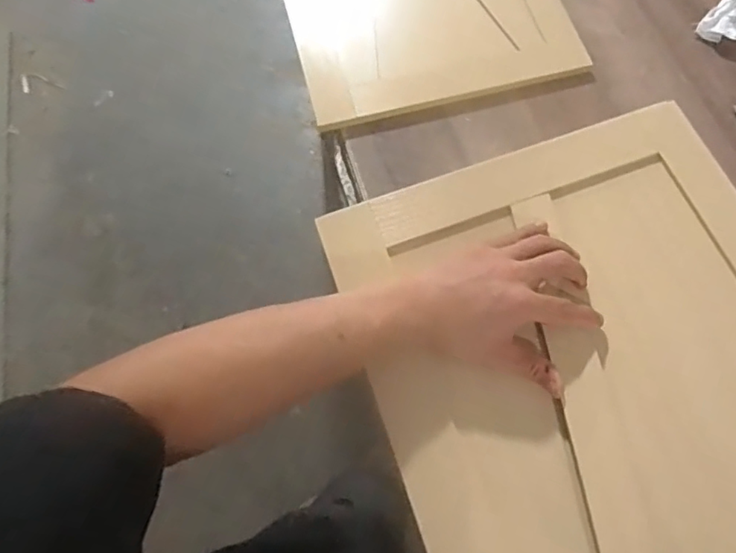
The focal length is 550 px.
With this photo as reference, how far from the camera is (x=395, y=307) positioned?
413 mm

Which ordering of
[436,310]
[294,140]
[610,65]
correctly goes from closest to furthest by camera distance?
1. [436,310]
2. [610,65]
3. [294,140]

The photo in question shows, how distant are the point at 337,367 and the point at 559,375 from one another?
0.575ft

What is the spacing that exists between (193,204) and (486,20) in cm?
124.5

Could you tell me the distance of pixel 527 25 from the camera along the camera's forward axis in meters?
0.710

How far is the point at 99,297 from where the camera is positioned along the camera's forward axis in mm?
1604

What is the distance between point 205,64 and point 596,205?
176.6 centimetres

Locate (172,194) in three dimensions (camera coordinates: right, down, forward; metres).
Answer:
(-0.588, -0.259, 1.747)

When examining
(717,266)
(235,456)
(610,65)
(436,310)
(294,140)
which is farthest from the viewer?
(294,140)

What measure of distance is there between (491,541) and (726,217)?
35.4 centimetres

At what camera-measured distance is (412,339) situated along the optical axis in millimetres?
418

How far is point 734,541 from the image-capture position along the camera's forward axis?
1.335 feet

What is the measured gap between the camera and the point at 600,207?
0.489 m

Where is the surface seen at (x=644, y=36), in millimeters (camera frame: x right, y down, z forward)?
(405, -349, 714)

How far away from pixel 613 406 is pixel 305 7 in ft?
2.049

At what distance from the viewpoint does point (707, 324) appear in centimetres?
45.1

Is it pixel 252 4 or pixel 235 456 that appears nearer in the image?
pixel 235 456

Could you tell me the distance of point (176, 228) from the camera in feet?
5.609

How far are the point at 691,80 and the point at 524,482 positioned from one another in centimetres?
61.4

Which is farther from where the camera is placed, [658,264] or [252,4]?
[252,4]

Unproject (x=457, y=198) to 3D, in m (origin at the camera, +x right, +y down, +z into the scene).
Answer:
(0.087, -0.075, 0.507)

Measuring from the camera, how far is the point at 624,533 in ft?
1.325

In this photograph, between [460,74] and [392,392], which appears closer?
[392,392]
